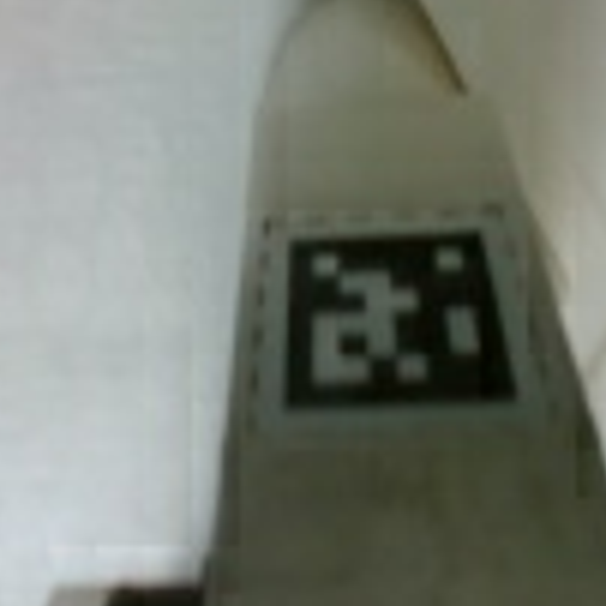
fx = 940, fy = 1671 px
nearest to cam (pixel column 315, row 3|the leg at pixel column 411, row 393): The leg at pixel column 411, row 393
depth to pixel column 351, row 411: 2.9 in
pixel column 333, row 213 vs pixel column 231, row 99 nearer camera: Pixel column 333, row 213
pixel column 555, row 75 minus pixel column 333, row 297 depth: 1.4 in
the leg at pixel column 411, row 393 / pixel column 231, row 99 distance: 3.0 in
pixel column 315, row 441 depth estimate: 2.8 in
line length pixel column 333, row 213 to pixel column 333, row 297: 0.4 in
